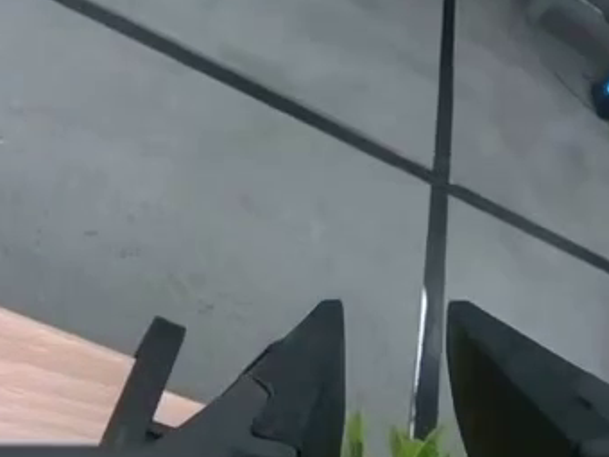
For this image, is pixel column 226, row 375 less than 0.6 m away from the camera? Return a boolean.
false
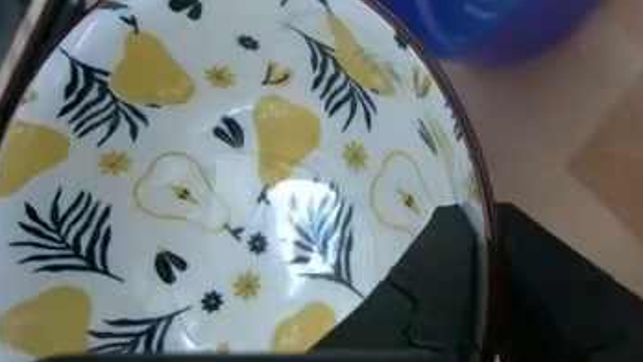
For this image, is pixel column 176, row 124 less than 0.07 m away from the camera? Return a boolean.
false
